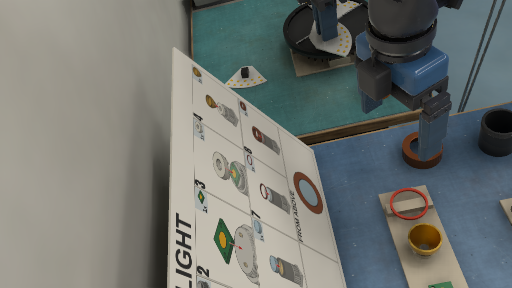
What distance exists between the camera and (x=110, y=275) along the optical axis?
1.532 ft

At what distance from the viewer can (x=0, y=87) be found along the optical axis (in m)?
0.355

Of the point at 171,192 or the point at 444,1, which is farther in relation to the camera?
the point at 444,1

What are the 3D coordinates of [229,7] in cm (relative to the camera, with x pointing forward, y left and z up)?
(114.8, 6.2, 32.1)

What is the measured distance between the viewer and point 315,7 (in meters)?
0.839

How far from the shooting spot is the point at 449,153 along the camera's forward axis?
75.2 centimetres

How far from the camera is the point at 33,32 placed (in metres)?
0.422

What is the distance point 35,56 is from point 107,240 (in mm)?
185

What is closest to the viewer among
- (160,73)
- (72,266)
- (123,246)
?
(72,266)

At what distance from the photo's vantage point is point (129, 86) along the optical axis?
2.122 feet

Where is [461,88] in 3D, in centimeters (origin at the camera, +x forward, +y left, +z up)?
(193.0, -81.2, 21.9)

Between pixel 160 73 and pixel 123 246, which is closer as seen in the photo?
pixel 123 246

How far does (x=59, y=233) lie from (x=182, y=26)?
2.624ft

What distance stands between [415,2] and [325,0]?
355 millimetres

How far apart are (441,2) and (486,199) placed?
0.313 m

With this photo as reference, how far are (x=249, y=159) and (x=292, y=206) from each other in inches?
3.44

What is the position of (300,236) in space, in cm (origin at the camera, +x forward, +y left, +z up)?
(62.0, -5.6, -11.7)

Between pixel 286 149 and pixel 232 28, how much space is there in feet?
1.512

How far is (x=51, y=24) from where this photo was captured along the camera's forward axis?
1.506 feet

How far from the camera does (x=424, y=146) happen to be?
0.550m

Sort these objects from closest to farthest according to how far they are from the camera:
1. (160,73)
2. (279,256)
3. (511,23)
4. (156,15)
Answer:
(279,256), (160,73), (156,15), (511,23)

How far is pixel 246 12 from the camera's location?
111.9 cm

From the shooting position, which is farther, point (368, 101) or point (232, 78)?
point (232, 78)
